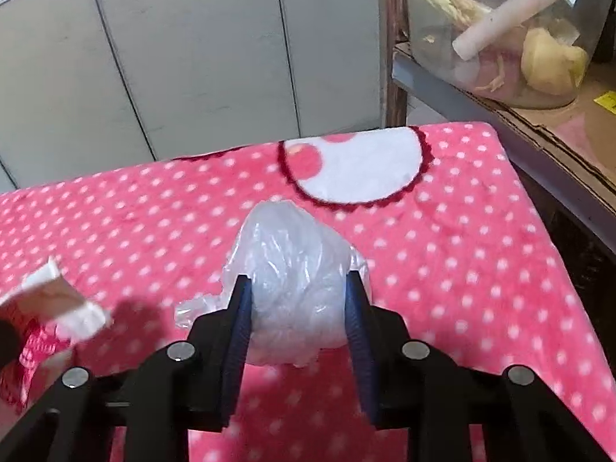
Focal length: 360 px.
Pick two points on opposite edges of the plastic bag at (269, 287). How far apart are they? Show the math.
Physical size ≈ 5.1 cm
Edge pixels: (229, 256), (342, 345)
Apparent size = sqrt((342 - 229)^2 + (345 - 256)^2) = 144 px
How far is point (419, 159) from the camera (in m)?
0.261
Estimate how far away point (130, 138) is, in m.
0.804
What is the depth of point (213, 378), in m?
0.071
